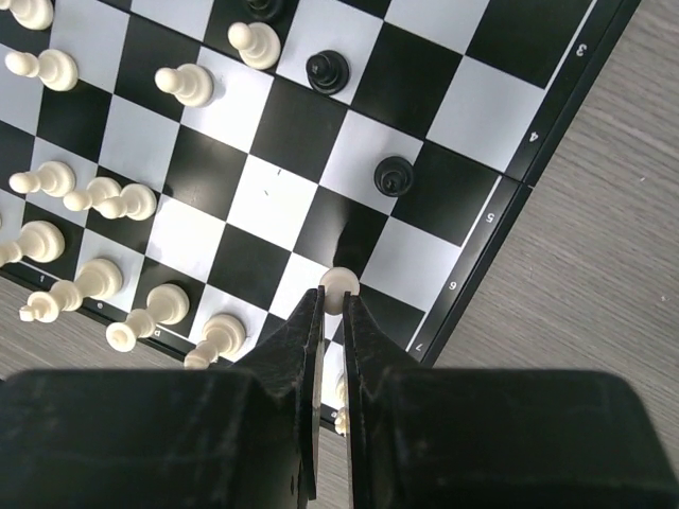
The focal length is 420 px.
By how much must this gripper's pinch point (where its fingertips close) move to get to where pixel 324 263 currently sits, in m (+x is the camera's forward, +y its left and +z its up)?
(0.028, 0.004, 0.014)

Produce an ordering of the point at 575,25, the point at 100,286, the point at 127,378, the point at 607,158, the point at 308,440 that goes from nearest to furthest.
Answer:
1. the point at 127,378
2. the point at 308,440
3. the point at 575,25
4. the point at 607,158
5. the point at 100,286

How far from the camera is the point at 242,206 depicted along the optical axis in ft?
0.58

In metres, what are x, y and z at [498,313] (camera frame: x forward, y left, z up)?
(0.188, -0.071, -0.027)

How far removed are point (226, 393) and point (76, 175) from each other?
0.19m

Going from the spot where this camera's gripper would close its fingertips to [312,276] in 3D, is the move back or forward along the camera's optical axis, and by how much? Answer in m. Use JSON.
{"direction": "forward", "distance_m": 0.030}

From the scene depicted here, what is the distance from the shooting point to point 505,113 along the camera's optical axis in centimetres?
15.0

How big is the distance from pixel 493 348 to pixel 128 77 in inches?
7.76

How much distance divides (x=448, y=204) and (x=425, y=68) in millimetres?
51

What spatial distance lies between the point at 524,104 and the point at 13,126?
0.702 ft

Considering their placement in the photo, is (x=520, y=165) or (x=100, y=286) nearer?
(x=520, y=165)

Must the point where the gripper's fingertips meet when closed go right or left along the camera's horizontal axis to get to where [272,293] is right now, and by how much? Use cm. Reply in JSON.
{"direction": "left", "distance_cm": 2.8}

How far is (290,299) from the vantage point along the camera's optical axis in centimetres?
18.4

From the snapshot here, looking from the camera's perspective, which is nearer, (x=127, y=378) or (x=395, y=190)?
(x=127, y=378)

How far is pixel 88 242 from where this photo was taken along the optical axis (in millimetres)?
192

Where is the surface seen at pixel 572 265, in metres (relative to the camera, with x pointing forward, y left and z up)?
(0.177, -0.099, -0.005)

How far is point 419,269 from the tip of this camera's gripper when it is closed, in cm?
4.3

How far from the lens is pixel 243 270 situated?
0.18 metres

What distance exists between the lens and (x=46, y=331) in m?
0.23

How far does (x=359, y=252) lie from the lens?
174 millimetres

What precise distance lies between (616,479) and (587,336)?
0.18 metres

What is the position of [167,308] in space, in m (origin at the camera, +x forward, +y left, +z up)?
(0.183, 0.077, -0.024)

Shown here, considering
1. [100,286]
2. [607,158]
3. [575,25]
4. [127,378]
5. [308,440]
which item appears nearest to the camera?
[127,378]

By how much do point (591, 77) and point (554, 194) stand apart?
0.05m

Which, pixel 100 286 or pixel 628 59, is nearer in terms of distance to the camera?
pixel 628 59

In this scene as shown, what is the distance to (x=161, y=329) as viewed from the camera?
19.9 centimetres

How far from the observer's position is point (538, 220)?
0.571ft
